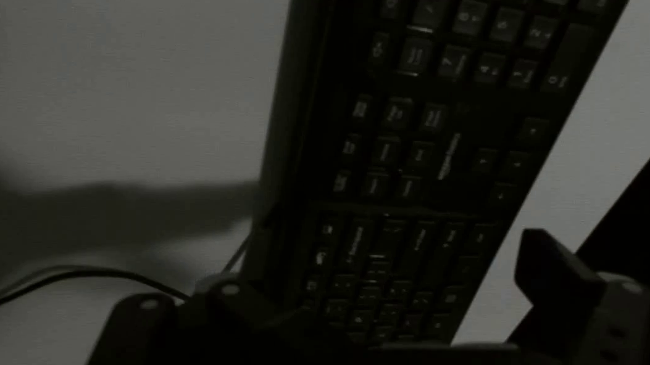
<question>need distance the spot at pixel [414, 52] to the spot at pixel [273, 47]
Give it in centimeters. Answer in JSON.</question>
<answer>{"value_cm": 6}</answer>
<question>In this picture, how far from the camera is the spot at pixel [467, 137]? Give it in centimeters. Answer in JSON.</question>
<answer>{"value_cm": 23}</answer>
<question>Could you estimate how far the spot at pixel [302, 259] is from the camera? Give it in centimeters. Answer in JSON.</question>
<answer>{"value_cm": 24}</answer>
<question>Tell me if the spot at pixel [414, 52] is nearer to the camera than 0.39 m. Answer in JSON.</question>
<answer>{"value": true}</answer>
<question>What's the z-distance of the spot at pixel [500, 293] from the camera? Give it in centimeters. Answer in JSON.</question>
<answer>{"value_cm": 32}</answer>
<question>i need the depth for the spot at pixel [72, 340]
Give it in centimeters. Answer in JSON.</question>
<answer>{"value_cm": 27}</answer>
